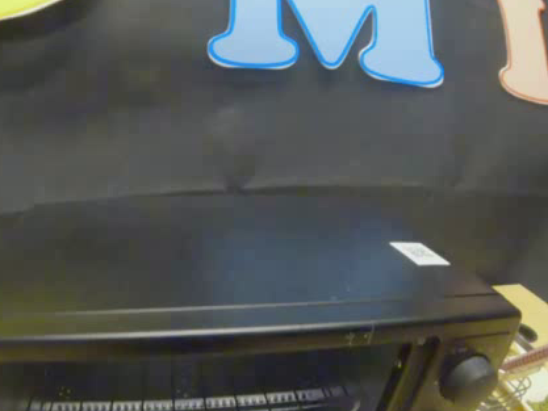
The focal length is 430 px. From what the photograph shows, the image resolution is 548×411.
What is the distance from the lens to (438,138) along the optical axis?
0.610 meters

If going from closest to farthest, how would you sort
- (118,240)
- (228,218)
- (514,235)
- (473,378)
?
(473,378), (118,240), (228,218), (514,235)

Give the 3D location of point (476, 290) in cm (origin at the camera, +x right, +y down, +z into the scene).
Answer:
(13.0, 5.2, 24.0)

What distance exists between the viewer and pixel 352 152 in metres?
0.577

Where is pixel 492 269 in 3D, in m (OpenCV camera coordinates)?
(0.412, 0.109, 0.706)

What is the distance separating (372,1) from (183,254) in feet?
1.675

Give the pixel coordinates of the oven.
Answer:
(218, 377)

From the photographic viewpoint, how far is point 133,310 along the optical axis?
0.188m

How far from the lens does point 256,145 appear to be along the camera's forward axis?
537 mm

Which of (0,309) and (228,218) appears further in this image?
(228,218)

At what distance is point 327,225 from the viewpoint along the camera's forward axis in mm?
340

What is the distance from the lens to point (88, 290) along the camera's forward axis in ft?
0.669

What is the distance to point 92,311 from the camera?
0.183 metres

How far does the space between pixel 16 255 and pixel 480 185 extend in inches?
26.13

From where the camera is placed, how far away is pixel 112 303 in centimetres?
19.2

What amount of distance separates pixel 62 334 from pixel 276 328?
3.89 inches

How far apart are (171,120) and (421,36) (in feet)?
1.301

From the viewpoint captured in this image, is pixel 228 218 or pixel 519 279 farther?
pixel 519 279
